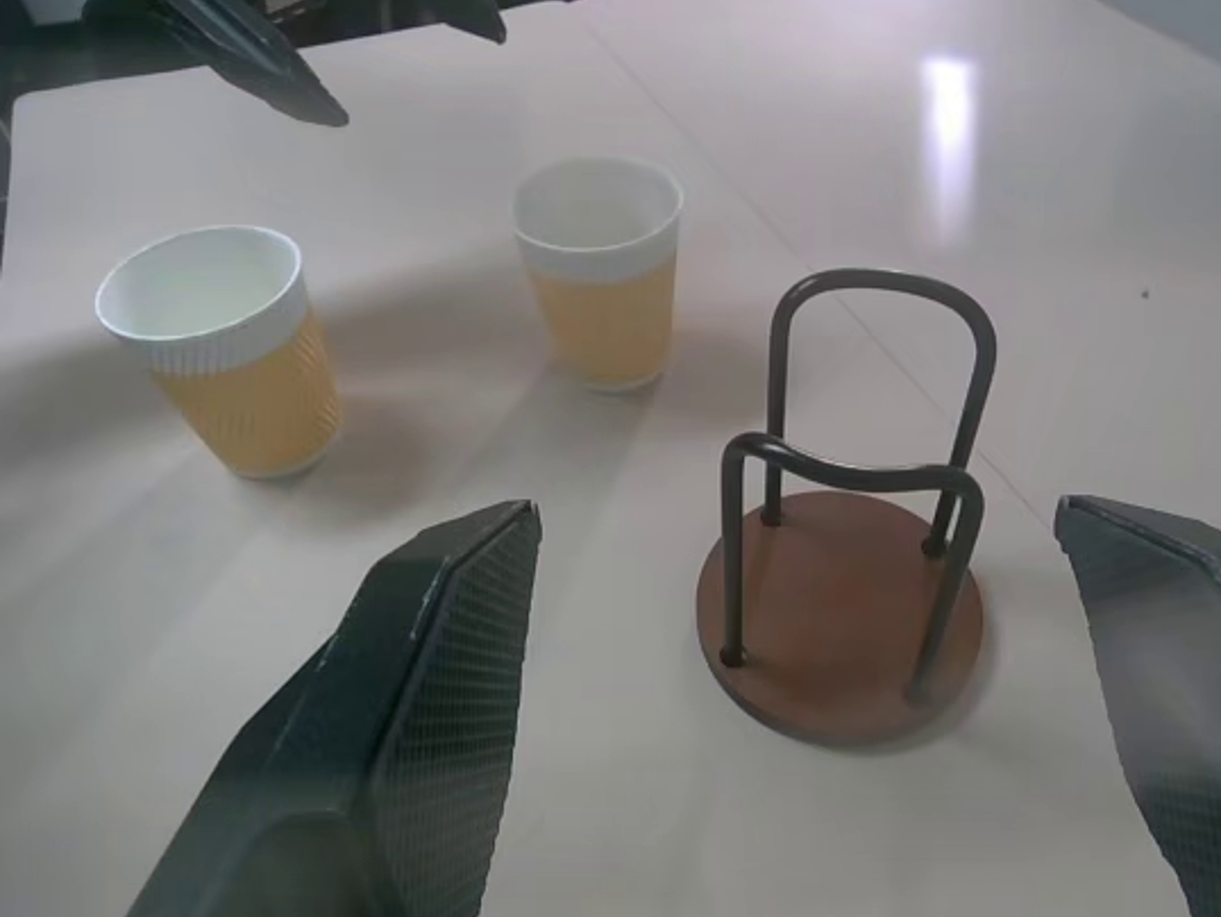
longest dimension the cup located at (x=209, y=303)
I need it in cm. It comes to about 10.0 centimeters.
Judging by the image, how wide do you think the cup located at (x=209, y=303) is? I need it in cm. That'd be about 6.8 centimeters.
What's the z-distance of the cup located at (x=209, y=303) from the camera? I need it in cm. Close to 34.9 centimeters.
